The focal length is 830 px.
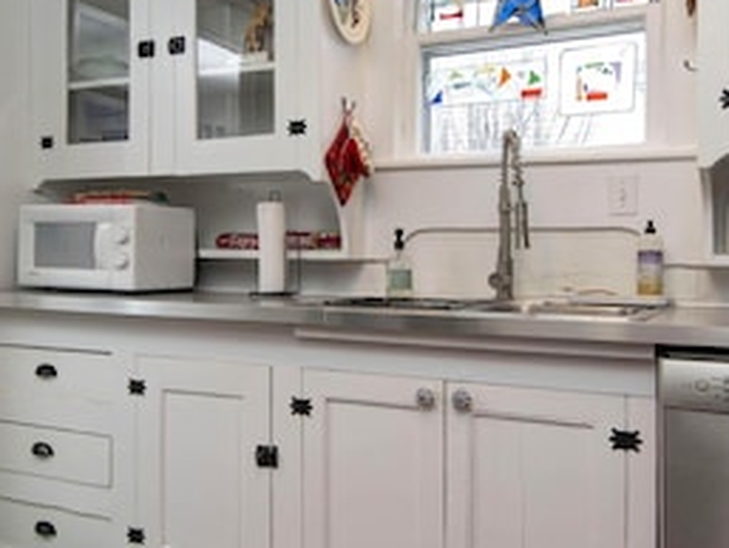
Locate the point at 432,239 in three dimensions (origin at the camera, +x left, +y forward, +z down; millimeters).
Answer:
(-211, 2607, -109)

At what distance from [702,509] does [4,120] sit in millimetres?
2508

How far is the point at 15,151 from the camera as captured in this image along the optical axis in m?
2.95

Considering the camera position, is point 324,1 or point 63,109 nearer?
point 324,1

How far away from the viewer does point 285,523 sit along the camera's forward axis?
2.19 meters

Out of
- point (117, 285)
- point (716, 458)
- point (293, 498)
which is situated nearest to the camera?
point (716, 458)

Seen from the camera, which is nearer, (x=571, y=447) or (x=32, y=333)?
(x=571, y=447)

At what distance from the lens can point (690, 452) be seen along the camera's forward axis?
171 centimetres

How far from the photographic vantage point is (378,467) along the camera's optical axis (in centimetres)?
207

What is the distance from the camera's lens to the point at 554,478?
6.15 ft

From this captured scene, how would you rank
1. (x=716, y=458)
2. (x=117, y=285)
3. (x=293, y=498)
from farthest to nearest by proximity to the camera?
(x=117, y=285)
(x=293, y=498)
(x=716, y=458)

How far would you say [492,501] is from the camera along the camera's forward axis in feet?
6.35

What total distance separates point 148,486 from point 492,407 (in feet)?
3.52

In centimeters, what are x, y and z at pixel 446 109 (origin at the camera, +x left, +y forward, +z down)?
(-27, 271, -54)

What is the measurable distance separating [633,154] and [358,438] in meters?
1.10

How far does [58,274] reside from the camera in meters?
2.72

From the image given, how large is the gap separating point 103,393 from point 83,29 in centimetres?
131

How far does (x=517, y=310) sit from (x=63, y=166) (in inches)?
66.6

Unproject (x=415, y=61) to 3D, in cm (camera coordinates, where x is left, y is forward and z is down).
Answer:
(-16, 270, -70)

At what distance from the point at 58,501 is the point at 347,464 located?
1.03 m

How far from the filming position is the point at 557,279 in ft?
7.99

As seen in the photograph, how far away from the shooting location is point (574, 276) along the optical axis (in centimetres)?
242

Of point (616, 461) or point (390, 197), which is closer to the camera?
point (616, 461)
